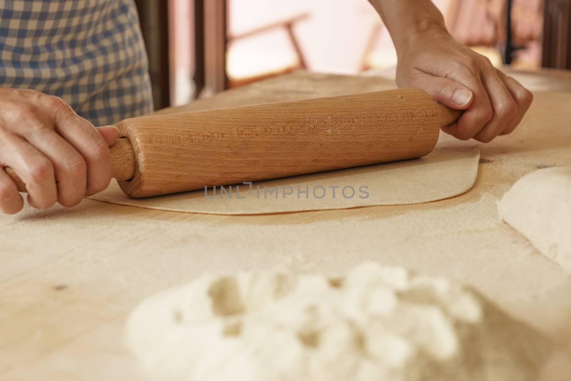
For my lab report, what is the width of the wooden rolling pin?
a) 5.5 cm
b) 3.4 cm
a
How long would the rolled flat dough sheet at column 321, row 186 be if I held it up to a ruler?
a) 28.8 cm
b) 14.1 cm
a
